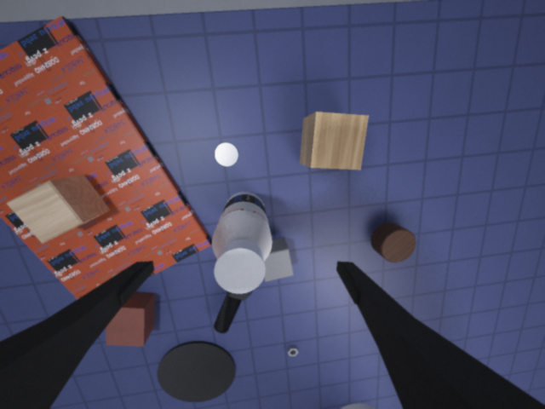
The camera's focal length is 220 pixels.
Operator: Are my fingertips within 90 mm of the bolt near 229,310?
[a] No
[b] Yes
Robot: [a] No
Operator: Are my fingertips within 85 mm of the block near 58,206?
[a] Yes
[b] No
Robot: [b] No
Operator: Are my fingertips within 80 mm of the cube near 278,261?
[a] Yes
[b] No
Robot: [b] No
